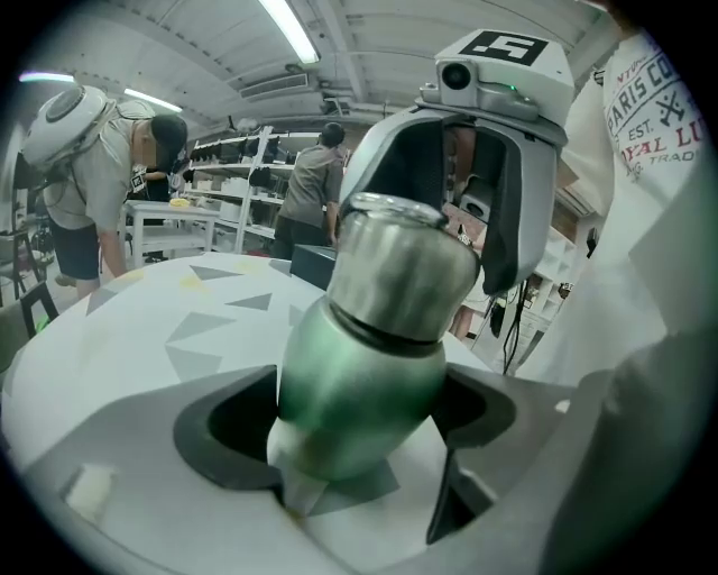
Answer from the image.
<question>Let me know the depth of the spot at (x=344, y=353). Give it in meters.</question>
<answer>The camera is 0.061 meters from the spot at (x=344, y=353).</answer>
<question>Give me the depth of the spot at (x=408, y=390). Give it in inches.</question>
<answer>Somewhere near 2.3 inches.</answer>
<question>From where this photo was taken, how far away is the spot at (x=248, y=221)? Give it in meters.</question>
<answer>About 2.084 meters from the camera.</answer>
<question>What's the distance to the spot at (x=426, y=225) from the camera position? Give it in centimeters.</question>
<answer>About 6.1 centimeters from the camera.</answer>
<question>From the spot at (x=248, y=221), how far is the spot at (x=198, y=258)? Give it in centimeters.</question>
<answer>229.0 centimeters</answer>
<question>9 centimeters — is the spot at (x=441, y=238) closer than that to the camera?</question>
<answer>yep</answer>
